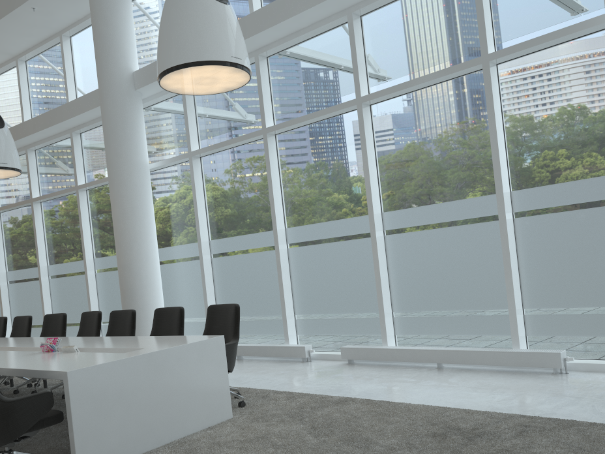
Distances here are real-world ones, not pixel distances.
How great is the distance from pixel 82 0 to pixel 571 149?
8.33 metres

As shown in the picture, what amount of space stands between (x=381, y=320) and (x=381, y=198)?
148cm

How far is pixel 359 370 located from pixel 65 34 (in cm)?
869

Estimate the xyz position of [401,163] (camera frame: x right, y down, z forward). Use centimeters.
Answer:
(117, -74, 690)

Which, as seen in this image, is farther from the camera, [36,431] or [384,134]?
[384,134]

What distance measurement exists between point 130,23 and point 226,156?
9.04 feet

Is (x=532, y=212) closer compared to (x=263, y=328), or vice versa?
(x=532, y=212)

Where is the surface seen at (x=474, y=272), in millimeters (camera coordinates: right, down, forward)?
(1871, 503, 6319)

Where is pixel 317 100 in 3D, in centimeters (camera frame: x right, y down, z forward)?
(20, -165, 769)

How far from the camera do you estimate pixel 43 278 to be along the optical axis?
11.8m

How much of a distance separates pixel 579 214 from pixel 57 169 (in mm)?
9709

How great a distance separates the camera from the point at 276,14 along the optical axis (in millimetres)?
7388

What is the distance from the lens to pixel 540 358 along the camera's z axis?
5.49m

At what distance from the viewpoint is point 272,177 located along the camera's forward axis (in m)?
8.05

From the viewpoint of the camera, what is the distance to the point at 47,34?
11218 mm

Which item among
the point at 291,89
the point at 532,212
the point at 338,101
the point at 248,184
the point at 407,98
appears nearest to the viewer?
the point at 532,212

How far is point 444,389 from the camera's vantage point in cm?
528

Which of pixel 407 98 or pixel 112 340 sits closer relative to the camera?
pixel 112 340

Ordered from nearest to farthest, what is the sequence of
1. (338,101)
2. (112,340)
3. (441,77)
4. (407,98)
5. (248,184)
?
(112,340), (441,77), (407,98), (338,101), (248,184)

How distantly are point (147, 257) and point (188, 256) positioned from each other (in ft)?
2.25

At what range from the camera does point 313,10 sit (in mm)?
7101

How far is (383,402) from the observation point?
195 inches

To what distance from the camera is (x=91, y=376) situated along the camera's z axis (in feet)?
12.9
